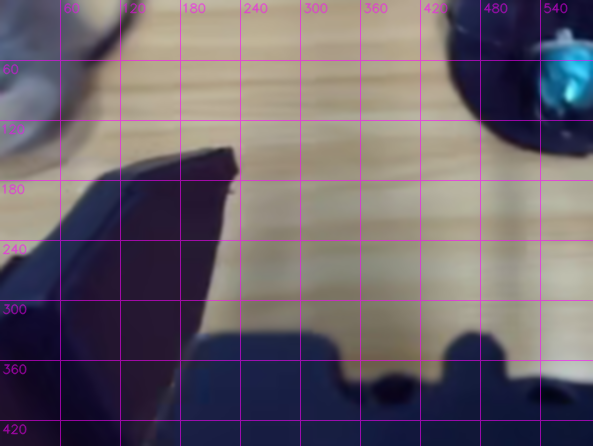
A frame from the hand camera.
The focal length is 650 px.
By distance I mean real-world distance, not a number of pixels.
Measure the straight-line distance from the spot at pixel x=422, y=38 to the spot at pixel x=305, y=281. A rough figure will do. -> 5 inches
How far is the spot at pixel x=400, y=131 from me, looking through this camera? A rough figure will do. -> 12 inches
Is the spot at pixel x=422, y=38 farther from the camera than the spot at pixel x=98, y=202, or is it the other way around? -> The spot at pixel x=422, y=38
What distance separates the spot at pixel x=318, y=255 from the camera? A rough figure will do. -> 11 inches
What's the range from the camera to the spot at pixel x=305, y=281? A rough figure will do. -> 11 inches
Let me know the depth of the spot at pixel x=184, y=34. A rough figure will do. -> 13 inches
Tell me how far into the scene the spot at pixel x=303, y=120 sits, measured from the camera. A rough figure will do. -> 12 inches
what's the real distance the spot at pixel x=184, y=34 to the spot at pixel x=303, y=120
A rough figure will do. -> 3 inches
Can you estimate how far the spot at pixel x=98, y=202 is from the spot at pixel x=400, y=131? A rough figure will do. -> 8 inches
